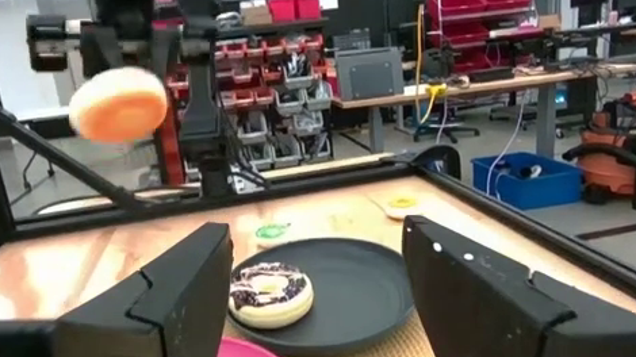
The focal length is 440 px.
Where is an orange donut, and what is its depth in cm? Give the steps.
Pixel: (119, 103)
Endpoints: (69, 119), (166, 93)
Size in pixels = √((166 − 69)² + (119 − 93)²) = 100 px
Real size ≈ 8.1 cm
Depth = focal length × real size ÷ size in pixels = 440 × 8.1 ÷ 100 = 35.6 cm
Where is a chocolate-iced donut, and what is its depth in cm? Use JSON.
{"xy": [269, 286], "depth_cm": 41.9}
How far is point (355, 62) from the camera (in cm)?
228.6
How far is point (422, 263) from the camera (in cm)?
9.5
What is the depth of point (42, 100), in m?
4.52
